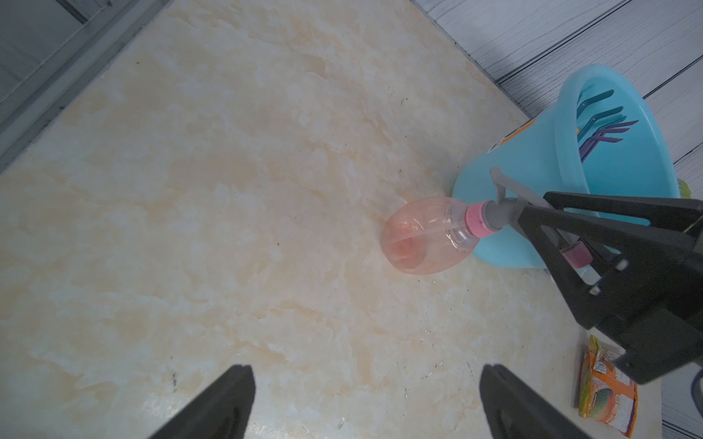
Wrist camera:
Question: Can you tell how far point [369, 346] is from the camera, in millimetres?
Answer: 297 millimetres.

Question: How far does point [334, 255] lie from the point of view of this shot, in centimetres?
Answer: 29.7 centimetres.

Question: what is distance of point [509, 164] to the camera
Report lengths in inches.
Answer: 10.8 inches.

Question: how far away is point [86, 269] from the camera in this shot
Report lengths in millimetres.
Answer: 208 millimetres.

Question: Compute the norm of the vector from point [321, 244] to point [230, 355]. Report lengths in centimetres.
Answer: 13.8 centimetres.

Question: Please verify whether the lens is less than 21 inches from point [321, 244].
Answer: Yes.

